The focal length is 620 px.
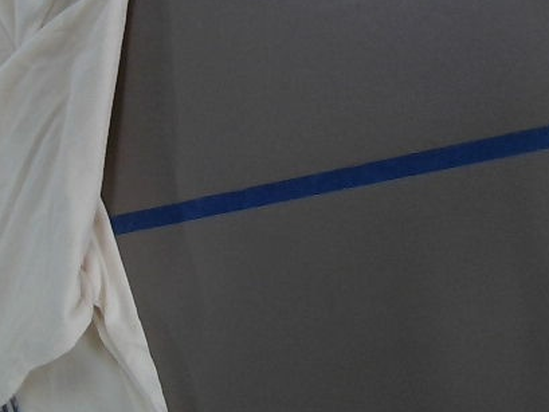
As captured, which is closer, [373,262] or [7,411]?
[373,262]

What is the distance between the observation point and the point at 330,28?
11.49 inches

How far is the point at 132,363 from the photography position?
0.969 feet

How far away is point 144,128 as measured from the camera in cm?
30.6

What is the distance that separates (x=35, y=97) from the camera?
0.30m

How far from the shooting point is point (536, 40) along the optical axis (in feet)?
0.91

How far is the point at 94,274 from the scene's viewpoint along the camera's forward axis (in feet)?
0.96

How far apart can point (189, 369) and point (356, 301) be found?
8.7 cm

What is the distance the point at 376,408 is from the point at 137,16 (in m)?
0.22

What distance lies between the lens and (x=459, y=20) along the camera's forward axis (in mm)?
282

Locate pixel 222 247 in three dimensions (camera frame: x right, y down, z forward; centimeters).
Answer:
(-2.5, 2.0, 30.0)

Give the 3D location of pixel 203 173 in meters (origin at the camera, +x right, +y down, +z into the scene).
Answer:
(-0.035, -0.016, 0.301)

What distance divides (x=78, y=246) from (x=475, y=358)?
18.4 centimetres

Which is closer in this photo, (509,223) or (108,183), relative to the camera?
(509,223)

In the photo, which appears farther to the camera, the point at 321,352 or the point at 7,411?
the point at 7,411

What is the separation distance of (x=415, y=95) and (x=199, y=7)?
11.4 centimetres

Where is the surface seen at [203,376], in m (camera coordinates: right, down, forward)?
(-0.034, 0.082, 0.301)

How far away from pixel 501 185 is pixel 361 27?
96 millimetres

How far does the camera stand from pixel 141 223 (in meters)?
0.31

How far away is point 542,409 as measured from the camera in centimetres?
27.7

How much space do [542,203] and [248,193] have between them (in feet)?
0.43
